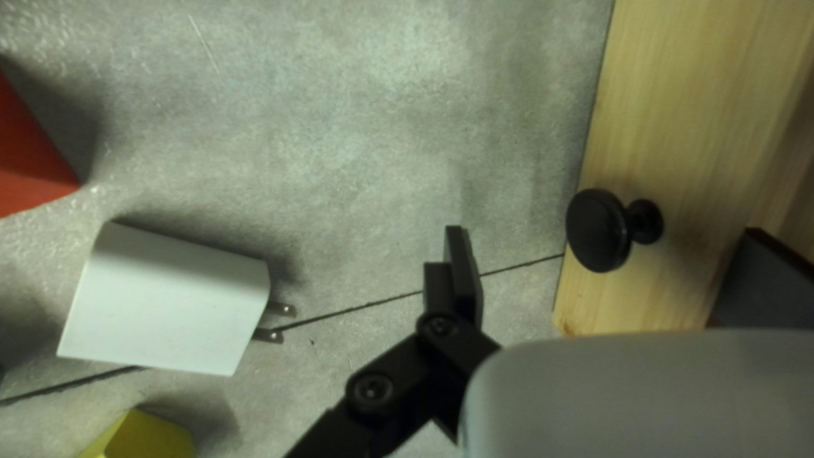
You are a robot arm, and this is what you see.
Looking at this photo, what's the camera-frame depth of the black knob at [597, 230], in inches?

6.8 in

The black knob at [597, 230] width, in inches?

1.3 in

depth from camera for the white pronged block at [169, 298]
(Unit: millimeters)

138 mm

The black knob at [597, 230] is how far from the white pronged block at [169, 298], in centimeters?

15.0 cm

